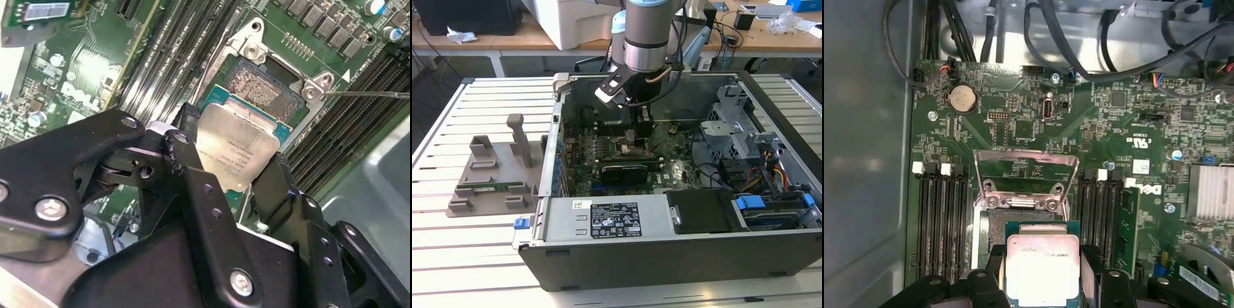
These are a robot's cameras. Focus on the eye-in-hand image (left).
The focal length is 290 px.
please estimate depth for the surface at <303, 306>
71 mm

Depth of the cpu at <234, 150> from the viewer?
149 mm

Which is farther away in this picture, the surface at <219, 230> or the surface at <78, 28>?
the surface at <78, 28>

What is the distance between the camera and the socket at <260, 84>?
181 mm

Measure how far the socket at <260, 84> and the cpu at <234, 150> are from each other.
57 mm

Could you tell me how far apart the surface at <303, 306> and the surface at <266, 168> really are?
88 mm

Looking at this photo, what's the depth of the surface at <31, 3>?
116 mm

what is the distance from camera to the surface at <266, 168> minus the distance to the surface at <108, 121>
51 mm

